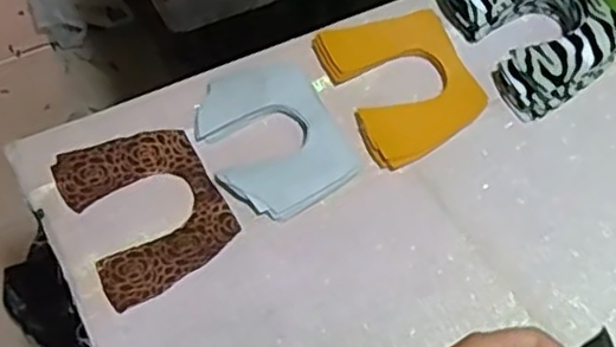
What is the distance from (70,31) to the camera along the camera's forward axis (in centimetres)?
172.8

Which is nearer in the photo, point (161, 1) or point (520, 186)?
point (520, 186)

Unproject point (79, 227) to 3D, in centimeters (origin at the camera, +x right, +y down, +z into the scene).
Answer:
(-19.8, 4.7, 67.8)

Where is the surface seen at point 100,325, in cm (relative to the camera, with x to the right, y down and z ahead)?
(-16.9, 12.3, 63.4)

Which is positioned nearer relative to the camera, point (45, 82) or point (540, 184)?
point (540, 184)

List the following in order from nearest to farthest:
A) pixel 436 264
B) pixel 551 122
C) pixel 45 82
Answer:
pixel 436 264
pixel 551 122
pixel 45 82

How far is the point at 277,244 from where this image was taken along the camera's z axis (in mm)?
673

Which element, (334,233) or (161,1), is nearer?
(334,233)

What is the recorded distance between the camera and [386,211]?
694 mm

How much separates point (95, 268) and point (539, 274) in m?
0.38

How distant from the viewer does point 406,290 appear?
2.168ft

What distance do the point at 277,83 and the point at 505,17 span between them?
10.11 inches

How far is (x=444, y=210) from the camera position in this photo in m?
0.70

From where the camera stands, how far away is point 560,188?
71.2 centimetres

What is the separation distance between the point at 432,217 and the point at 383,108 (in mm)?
120

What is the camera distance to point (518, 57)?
742 mm

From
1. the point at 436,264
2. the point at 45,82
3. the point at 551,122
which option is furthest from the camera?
the point at 45,82

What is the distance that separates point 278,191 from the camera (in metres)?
0.69

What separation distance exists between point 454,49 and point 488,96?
0.06 meters

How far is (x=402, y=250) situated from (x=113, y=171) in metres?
0.27

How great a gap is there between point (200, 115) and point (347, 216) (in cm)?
16.8

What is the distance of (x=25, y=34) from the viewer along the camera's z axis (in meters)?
1.77

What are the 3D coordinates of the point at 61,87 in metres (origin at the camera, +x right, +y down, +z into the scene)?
(-0.545, -0.191, 1.708)
